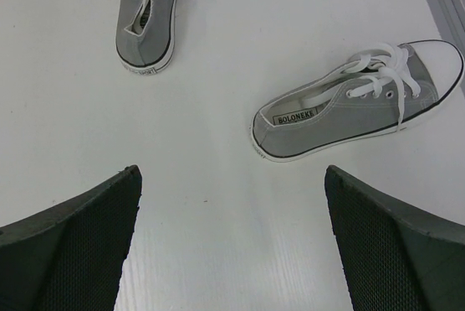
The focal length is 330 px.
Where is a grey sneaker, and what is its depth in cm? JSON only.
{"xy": [388, 87], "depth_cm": 32.1}
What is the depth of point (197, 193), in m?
0.349
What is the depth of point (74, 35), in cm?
40.4
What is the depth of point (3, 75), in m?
0.388
